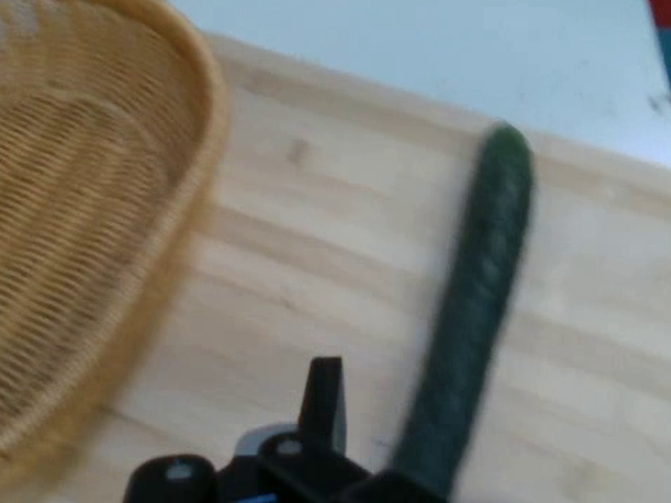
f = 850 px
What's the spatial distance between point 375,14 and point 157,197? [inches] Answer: 9.7
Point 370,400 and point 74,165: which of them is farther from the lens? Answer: point 74,165
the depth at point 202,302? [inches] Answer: 19.4
